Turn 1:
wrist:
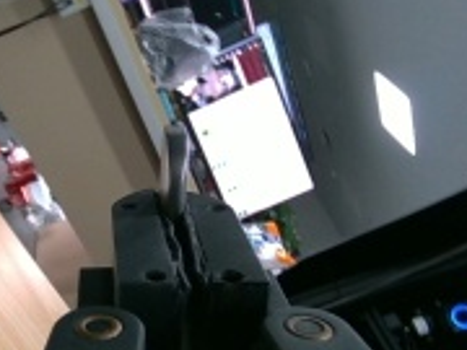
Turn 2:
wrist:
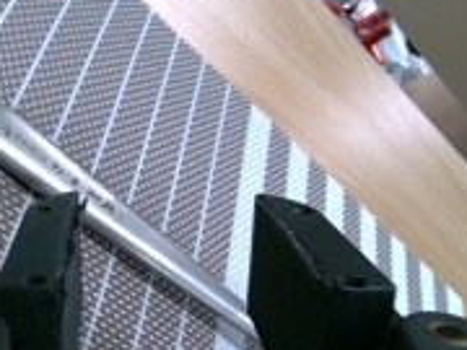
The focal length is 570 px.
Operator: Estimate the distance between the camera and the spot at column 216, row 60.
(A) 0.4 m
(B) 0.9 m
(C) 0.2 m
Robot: C
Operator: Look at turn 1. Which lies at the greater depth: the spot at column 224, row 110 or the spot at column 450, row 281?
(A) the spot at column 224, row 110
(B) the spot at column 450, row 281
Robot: A
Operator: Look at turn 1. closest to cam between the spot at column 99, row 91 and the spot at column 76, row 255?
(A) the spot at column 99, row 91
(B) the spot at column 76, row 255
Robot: A
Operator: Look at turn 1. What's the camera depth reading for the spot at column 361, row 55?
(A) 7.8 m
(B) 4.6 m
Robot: B
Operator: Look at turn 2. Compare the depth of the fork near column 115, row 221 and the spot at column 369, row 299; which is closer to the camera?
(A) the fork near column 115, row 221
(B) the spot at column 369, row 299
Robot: B
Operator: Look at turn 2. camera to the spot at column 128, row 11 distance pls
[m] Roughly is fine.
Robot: 0.2 m
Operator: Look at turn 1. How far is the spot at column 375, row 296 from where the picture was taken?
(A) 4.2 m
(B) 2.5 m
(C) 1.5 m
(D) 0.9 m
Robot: C
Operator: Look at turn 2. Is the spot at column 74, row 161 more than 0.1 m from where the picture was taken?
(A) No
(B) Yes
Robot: B
